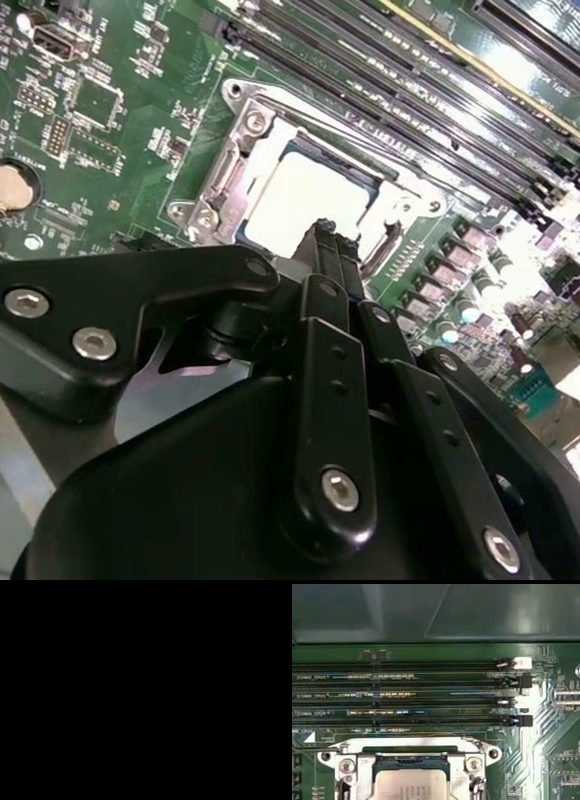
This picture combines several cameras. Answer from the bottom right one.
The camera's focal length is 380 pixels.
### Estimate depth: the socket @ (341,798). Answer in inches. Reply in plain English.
The socket @ (341,798) sits 8.0 inches from the camera.

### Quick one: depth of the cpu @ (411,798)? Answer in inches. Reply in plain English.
The distance from the camera to the cpu @ (411,798) is 8.0 inches.

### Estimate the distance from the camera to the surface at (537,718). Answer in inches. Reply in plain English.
The camera's distance to the surface at (537,718) comes out to 8.8 inches.

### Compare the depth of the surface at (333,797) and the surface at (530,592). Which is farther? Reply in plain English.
Of the surface at (333,797) and the surface at (530,592), the camera is farther from the surface at (333,797).

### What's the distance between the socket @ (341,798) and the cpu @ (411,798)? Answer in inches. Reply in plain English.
The distance separating the socket @ (341,798) and the cpu @ (411,798) is roughly 1.5 inches.

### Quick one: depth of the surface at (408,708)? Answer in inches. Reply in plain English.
The camera sees the surface at (408,708) at a depth of 8.4 inches.

